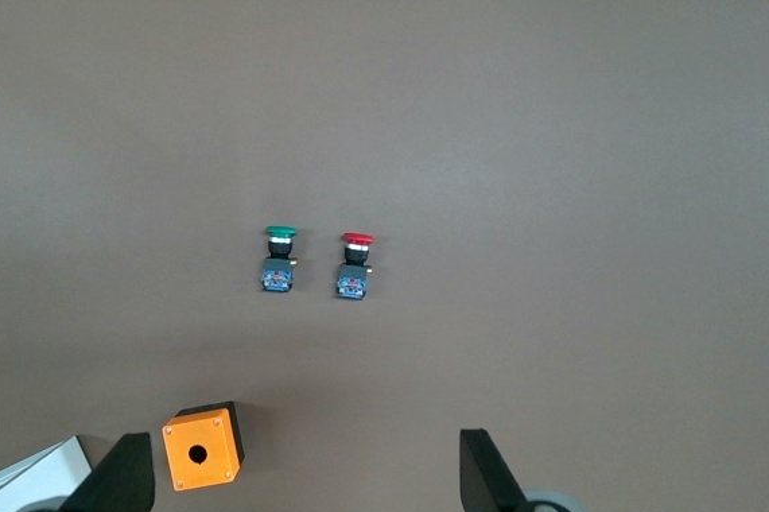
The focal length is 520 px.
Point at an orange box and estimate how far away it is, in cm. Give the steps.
Position in the image: (201, 437)
Opposite edges: (168, 453), (240, 439)
Size in the image = √((240 − 168)² + (453 − 439)²) = 73 px
Real size ≈ 8.6 cm
Distance = focal length × real size ÷ size in the image = 520 × 8.6 ÷ 73 = 61.3 cm
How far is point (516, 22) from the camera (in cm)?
63.8
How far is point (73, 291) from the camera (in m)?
0.670
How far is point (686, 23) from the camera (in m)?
0.631
